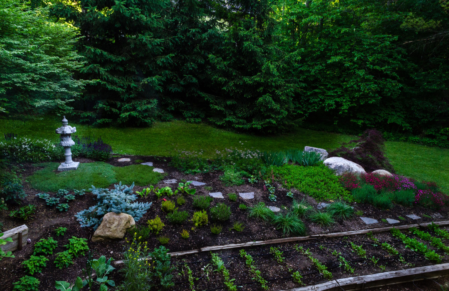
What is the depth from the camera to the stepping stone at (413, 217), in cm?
427.7
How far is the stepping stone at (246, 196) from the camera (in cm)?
450.0
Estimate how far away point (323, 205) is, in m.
4.375
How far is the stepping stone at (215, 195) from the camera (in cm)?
437.5
